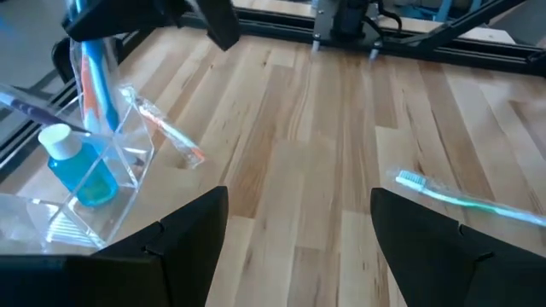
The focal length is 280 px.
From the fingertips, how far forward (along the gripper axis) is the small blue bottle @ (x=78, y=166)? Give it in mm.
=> 120 mm
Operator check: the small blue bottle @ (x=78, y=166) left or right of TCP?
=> Left
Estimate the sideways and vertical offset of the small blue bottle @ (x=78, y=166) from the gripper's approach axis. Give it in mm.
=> Left: 178 mm / down: 33 mm
